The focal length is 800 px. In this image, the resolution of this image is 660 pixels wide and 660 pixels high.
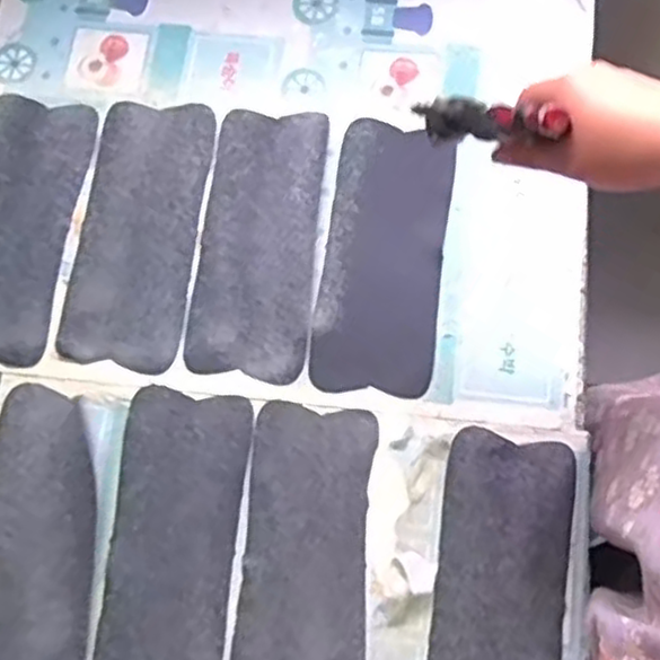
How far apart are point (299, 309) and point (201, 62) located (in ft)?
0.779

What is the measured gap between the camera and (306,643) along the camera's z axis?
0.608m

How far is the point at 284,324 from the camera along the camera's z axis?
2.098 feet

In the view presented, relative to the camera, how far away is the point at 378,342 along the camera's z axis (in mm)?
637

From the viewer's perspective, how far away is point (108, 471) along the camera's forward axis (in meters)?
0.632

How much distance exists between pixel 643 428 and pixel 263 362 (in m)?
0.287

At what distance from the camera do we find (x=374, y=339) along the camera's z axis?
63.7 cm

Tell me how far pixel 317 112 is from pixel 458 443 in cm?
29.9

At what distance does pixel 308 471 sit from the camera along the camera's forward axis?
627 millimetres

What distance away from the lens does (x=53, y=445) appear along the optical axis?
63.5cm

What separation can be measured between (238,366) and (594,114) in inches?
13.33

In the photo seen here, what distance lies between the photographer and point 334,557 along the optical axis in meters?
0.614

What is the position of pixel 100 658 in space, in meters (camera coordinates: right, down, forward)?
(-0.166, 0.238, 0.621)

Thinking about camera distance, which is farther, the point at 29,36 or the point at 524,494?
the point at 29,36

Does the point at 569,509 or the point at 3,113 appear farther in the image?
the point at 3,113

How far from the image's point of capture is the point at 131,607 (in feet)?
2.049

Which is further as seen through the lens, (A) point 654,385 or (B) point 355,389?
(A) point 654,385

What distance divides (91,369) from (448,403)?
0.281m

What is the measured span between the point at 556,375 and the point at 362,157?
240 mm

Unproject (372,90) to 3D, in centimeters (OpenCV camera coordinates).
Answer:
(3.7, -20.6, 67.1)

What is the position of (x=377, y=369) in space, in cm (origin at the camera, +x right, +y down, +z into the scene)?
(3.8, 3.1, 63.5)
